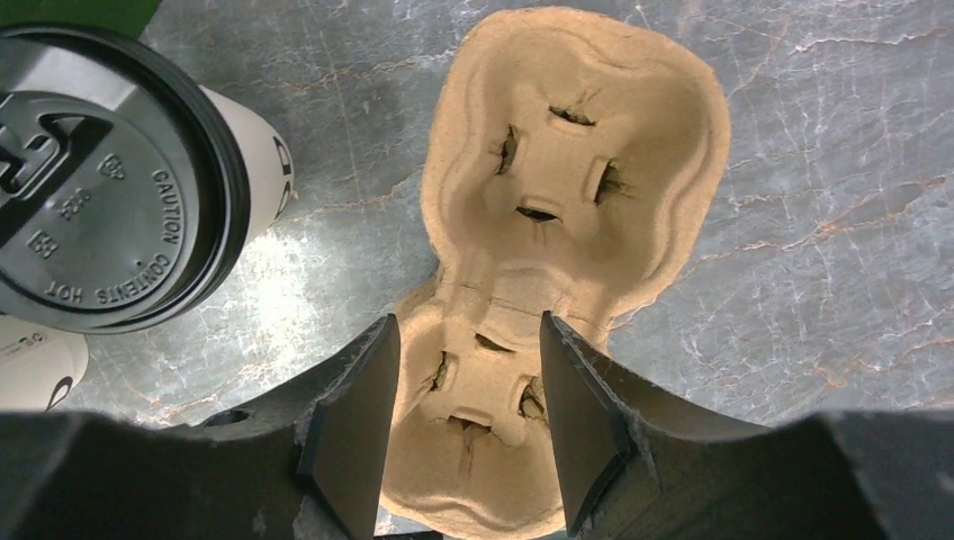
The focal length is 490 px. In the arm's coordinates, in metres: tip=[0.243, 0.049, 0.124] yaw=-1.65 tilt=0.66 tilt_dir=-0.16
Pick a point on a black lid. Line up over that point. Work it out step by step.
Black lid: pixel (124, 182)
Where the gripper would land: (464, 291)
Offset right in the image ~ -0.096 m
Offset up in the image ~ 0.045 m
Image right, in the arm's axes = (cos(yaw), sin(yaw)) = (cos(-1.65), sin(-1.65)) = (-0.079, -0.997)
Image up, in the arm's axes = (-sin(yaw), cos(yaw)) = (0.997, -0.079)
Move = offset right * image right + offset up * image up = -0.096 * (-0.079, -0.997) + 0.045 * (0.997, -0.079) = (0.052, 0.092) m
New position = tip + move = (0.243, 0.049) + (0.052, 0.092) = (0.295, 0.141) m
Length of the move = sqrt(0.052**2 + 0.092**2) = 0.106 m
Lined up to begin with (within 0.02 m)? 0.106 >= 0.02, so no
